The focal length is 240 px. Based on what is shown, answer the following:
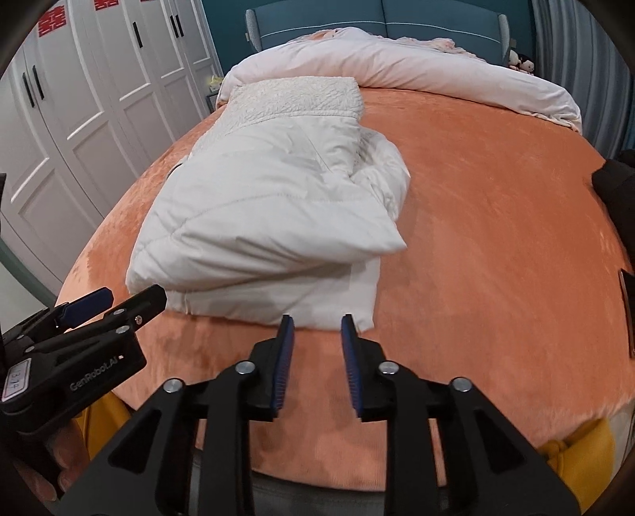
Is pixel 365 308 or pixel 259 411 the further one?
pixel 365 308

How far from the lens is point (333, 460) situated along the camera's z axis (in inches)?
5.05

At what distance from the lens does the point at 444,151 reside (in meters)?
0.356

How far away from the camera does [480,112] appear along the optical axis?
19.87 inches

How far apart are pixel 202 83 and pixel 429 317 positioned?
2.135m

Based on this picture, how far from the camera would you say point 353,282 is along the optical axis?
19.8cm

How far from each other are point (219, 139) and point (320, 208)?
15.4 cm

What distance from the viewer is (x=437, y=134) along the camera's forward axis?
400 millimetres

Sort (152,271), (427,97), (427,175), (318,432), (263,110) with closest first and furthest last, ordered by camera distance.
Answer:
1. (318,432)
2. (152,271)
3. (263,110)
4. (427,175)
5. (427,97)

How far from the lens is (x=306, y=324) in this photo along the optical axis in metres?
0.200

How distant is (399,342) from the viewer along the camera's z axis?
0.594ft

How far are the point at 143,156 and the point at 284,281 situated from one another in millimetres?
1488

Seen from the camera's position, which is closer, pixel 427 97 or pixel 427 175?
pixel 427 175

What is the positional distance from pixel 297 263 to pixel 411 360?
0.384 ft

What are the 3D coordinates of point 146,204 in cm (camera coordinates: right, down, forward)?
(-35.2, -11.1, 40.1)

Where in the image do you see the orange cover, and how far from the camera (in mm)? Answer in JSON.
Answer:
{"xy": [495, 222], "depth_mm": 240}

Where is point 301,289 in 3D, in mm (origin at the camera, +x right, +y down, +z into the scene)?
(-13, 25, 196)

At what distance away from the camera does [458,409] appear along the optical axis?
5.4 cm
